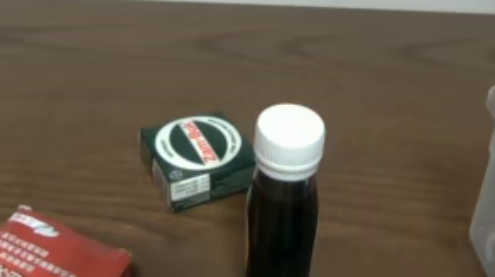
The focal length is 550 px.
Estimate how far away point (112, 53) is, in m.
0.51
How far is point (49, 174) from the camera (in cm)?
36.6
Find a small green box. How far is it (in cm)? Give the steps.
Pixel: (196, 152)
Opposite edges: (186, 119), (210, 200)
Size in pixels = √((210 − 186)² + (200 − 119)²) = 84 px
Physical size ≈ 5.8 cm
Depth = focal length × physical size / size in pixels = 550 × 5.8 / 84 = 38.0 cm
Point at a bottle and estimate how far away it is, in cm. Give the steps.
Pixel: (291, 132)
Opposite edges: (248, 214), (317, 219)
Size in pixels = √((317 − 248)² + (219 − 214)²) = 69 px
Physical size ≈ 3.1 cm
Depth = focal length × physical size / size in pixels = 550 × 3.1 / 69 = 24.7 cm
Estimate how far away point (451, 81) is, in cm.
49.2
